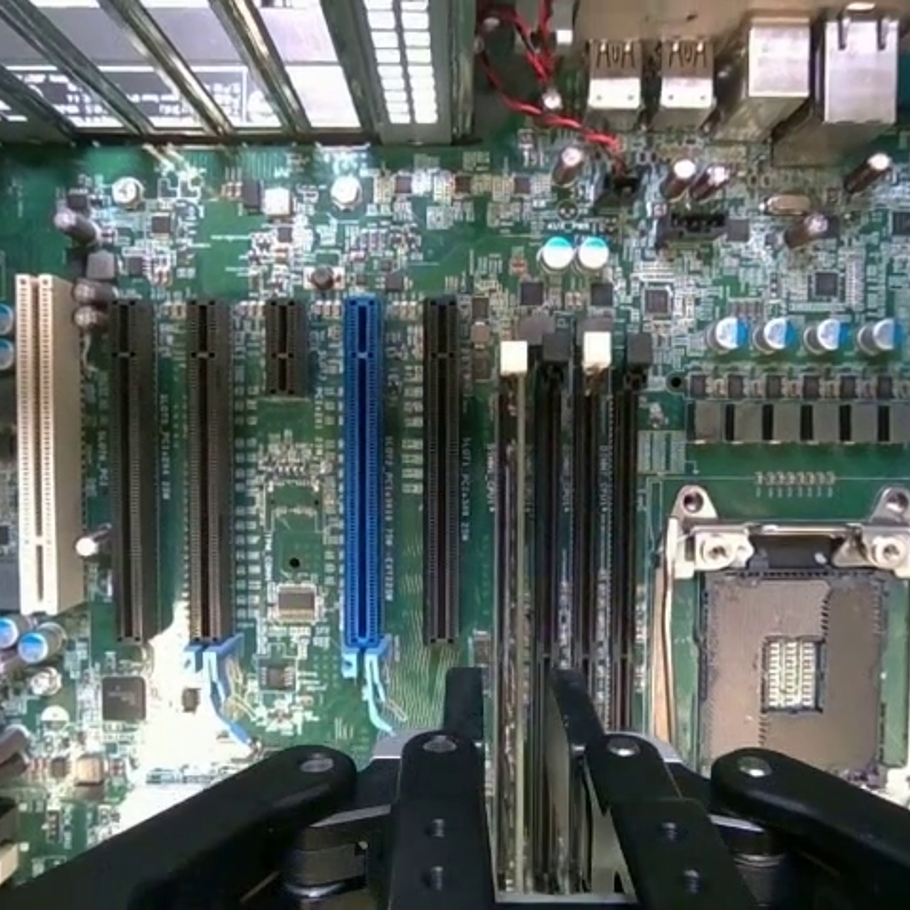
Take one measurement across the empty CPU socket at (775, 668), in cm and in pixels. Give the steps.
Physical size ≈ 4.8 cm
Edge pixels: (706, 666), (881, 673)
Size in pixels = √((881 − 706)² + (673 − 666)²) = 175 px
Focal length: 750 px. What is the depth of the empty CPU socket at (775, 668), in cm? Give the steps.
Depth = focal length × physical size ÷ size in pixels = 750 × 4.8 ÷ 175 = 20.6 cm
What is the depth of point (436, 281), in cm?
20.0
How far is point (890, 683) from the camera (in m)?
0.202
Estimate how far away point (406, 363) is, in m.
0.200
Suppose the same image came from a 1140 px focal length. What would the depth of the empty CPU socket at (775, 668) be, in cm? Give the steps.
Depth = focal length × physical size ÷ size in pixels = 1140 × 4.8 ÷ 175 = 31.3 cm
